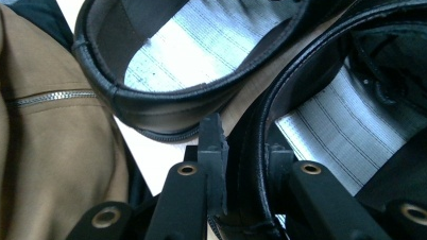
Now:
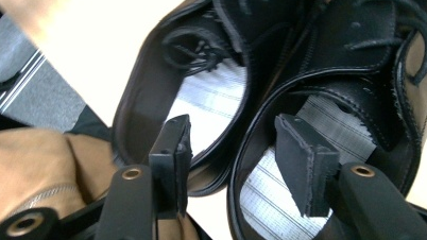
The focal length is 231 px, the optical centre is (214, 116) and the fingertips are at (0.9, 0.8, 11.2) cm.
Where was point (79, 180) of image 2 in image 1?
[2, 64]
